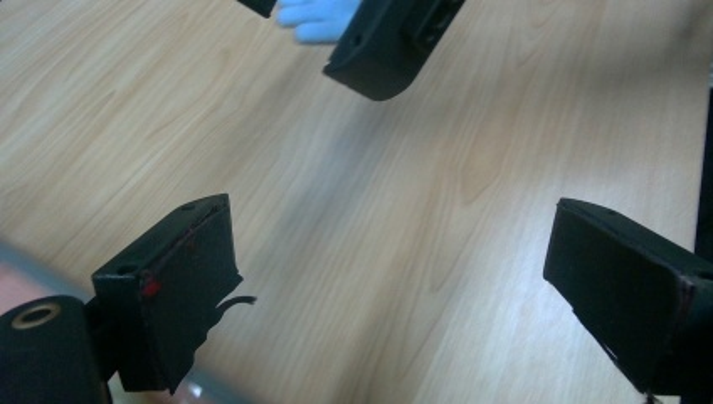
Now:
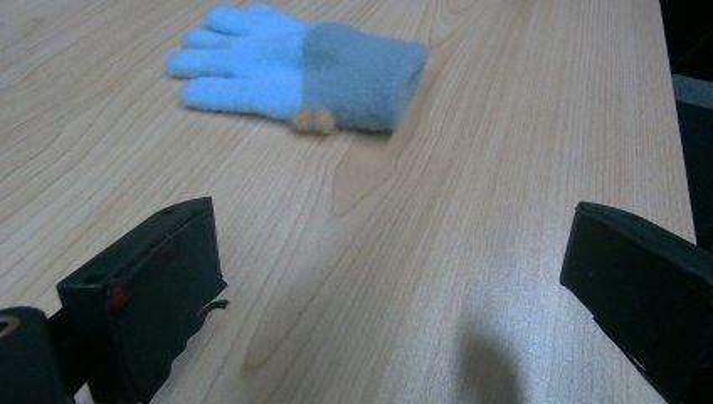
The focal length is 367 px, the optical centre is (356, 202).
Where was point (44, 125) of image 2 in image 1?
[268, 141]
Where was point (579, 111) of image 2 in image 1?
[629, 121]
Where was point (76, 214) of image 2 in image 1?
[313, 203]
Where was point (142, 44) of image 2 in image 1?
[305, 69]
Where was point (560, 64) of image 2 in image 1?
[620, 77]
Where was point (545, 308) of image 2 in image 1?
hidden
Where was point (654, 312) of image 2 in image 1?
on the gripper
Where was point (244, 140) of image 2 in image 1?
[398, 150]
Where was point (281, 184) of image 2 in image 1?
[429, 182]
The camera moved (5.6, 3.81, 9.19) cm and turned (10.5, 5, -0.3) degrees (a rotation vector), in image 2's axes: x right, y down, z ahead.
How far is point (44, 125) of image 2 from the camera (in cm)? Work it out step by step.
Same point in image 1: (268, 141)
Lens distortion: small
Corrected for the turn = (268, 141) rotated by (-10.5, -5, 0.3) degrees = (235, 208)
Parallax in x = 235 - 44 = 191 px
Pixels from centre = 235 - 356 = -121 px
Depth = (focal length * move right - pixels from centre * move ahead) / parallax = (367 * 5.6 - (-121) * 9.19) / 191 = (2055.2 - (-1111.99)) / 191 = 3167.19 / 191 = 16.6 cm
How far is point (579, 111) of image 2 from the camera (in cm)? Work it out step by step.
Same point in image 1: (629, 121)
Lens distortion: small
Corrected for the turn = (629, 121) rotated by (-10.5, -5, 0.3) degrees = (577, 193)
Parallax in y = 193 - 111 = 82 px
Pixels from centre = 193 - 202 = -9 px
Depth = (focal length * move down - pixels from centre * move ahead) / parallax = (367 * 3.81 - (-9) * 9.19) / 82 = (1398.27 - (-82.71)) / 82 = 1480.98 / 82 = 18.1 cm
